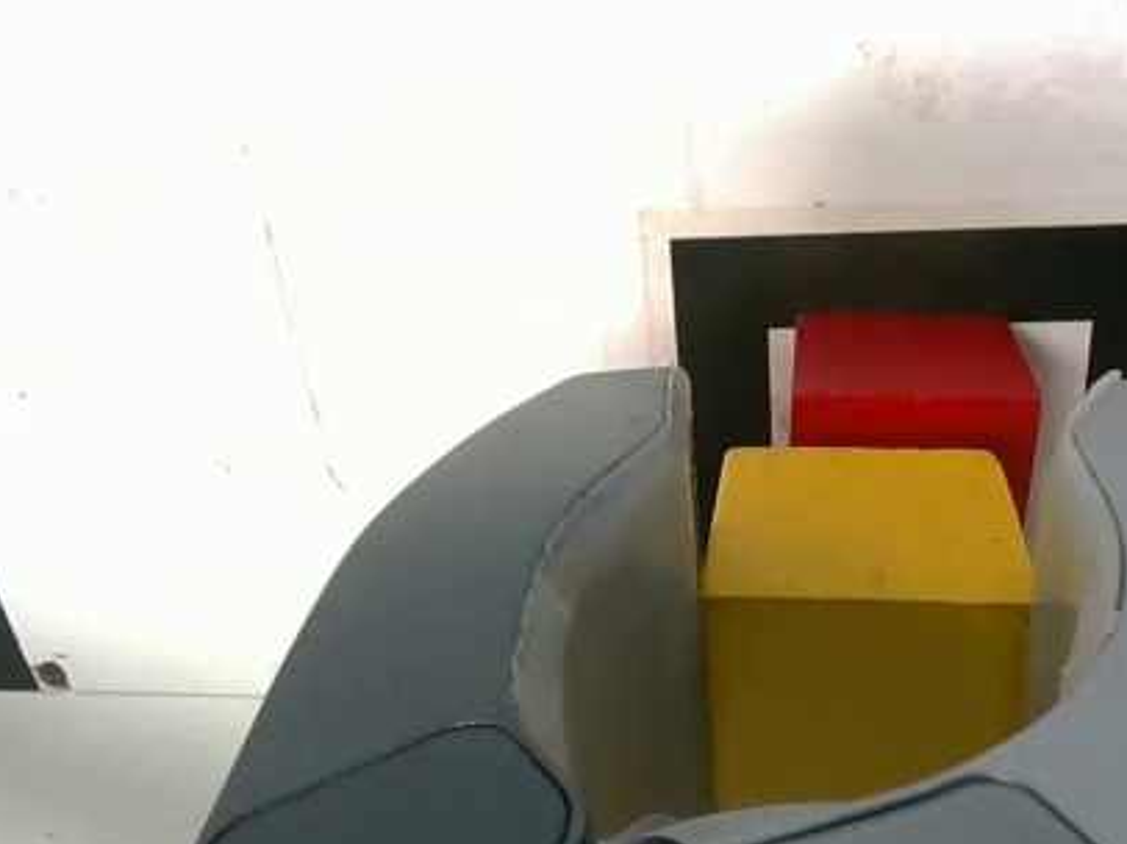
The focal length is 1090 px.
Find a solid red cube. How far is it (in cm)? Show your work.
Position in the image: (884, 381)
Edges: (791, 405), (1040, 419)
Span in pixels = √((1040 − 791)² + (419 − 405)²) = 249 px
True span ≈ 4.0 cm
Depth = focal length × true span ÷ span in pixels = 1090 × 4.0 ÷ 249 = 17.5 cm
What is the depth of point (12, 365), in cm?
23.1
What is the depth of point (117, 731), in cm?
27.7
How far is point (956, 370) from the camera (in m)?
0.18
